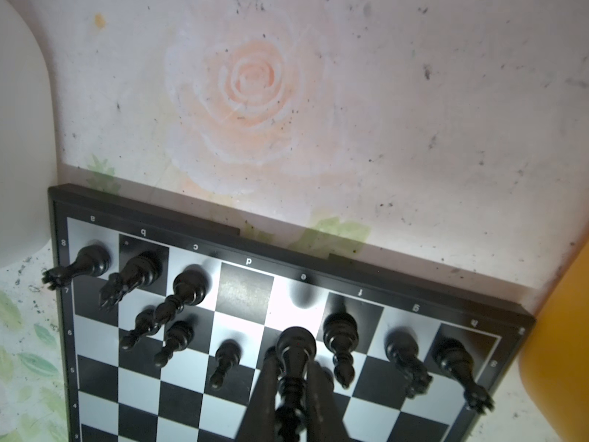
Input: What depth does the camera see the surface at (x=558, y=293) at, in centimetres?
Output: 13.1
Input: What depth does the camera see the surface at (x=571, y=404) at, in centimetres?
Output: 10.6
Input: What depth does the camera see the surface at (x=288, y=284) at, in centimetres?
Output: 13.9
Input: What depth does the camera see the surface at (x=118, y=242) at, in centimetres?
Output: 14.5
Input: What depth does the camera see the surface at (x=408, y=108) at, in centimetres?
Output: 12.9
Input: What depth does the camera see the surface at (x=270, y=262) at, in centimetres?
Output: 13.8
